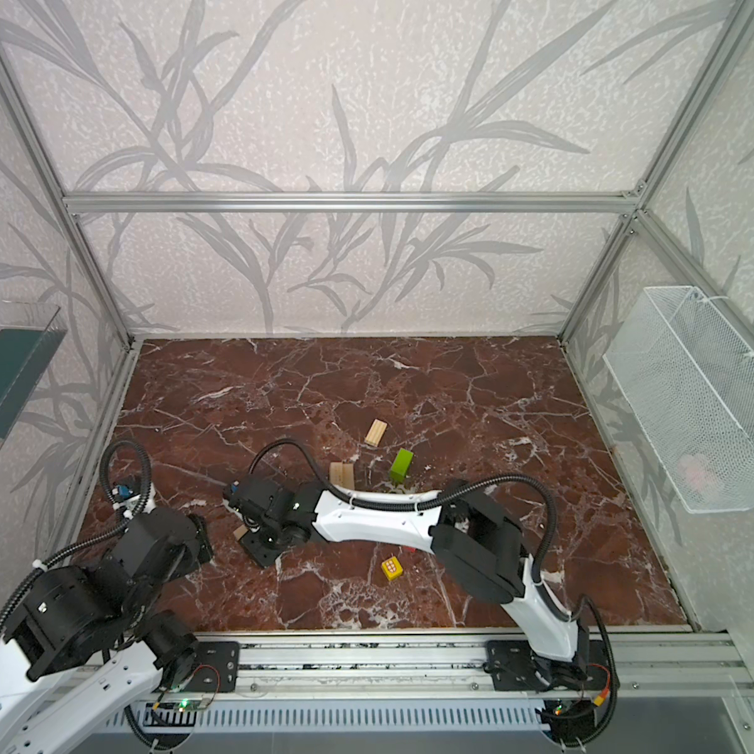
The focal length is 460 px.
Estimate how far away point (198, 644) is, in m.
0.68
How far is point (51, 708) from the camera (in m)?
0.55
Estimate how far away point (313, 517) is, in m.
0.62
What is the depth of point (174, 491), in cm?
96.0
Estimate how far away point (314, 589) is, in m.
0.84
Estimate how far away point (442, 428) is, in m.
1.06
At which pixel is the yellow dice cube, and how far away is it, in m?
(391, 567), 0.841 m
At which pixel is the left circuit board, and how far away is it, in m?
(183, 705), 0.722 m
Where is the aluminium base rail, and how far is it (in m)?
(428, 663), 0.768 m
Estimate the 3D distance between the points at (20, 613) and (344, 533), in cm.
36.0
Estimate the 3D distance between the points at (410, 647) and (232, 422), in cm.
57.9
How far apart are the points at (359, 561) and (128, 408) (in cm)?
63.6
